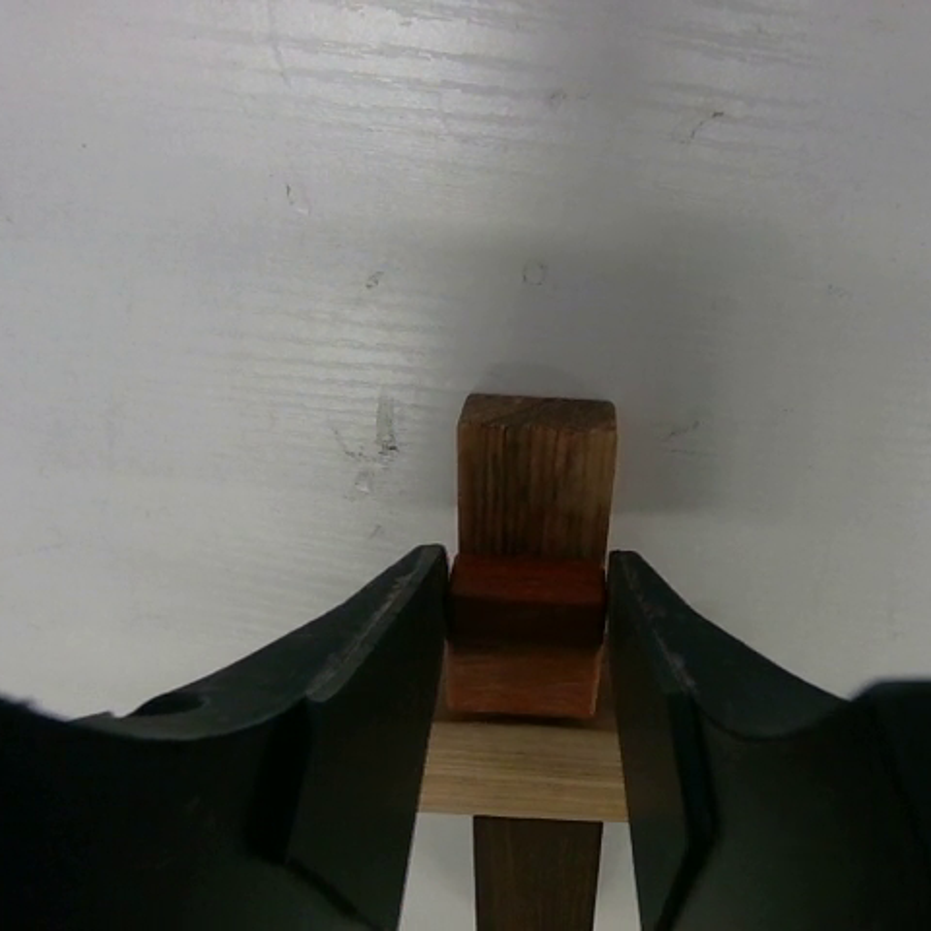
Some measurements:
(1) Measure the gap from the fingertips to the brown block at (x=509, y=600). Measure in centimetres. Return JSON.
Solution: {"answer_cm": 1.1}
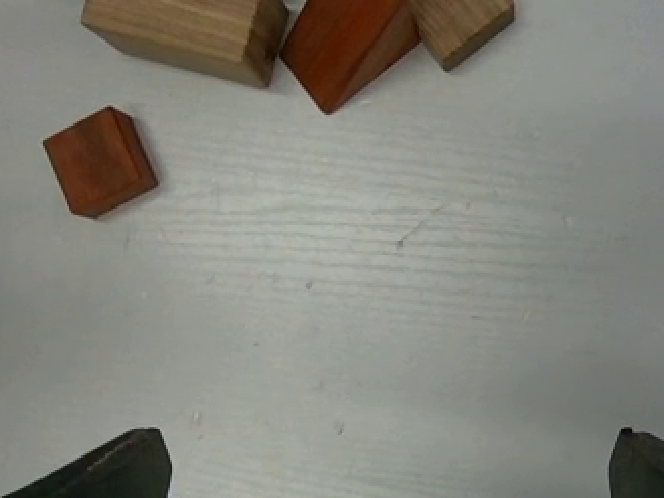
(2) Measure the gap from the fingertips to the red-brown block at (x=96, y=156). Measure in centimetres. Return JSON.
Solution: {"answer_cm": 18.5}
